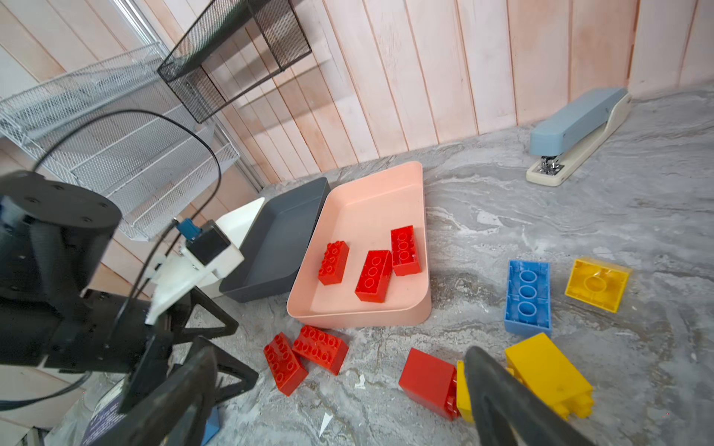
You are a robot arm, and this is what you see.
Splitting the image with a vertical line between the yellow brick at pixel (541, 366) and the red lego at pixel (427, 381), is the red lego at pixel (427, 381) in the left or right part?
left

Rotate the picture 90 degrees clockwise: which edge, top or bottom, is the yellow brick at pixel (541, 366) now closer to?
bottom

